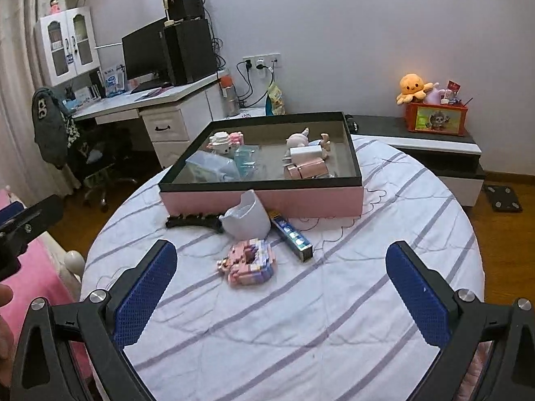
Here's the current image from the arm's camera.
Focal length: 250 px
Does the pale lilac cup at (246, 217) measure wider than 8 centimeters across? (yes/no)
no
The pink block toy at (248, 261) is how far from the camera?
I'd say 26.0 centimeters.
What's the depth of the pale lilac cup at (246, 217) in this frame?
It's 28.0 centimeters away.
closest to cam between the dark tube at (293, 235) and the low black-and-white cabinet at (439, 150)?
The dark tube, by the look of it.
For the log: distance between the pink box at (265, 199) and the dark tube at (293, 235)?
I get 6.2 centimeters.
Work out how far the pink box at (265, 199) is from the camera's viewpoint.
Approximately 31.6 centimeters.
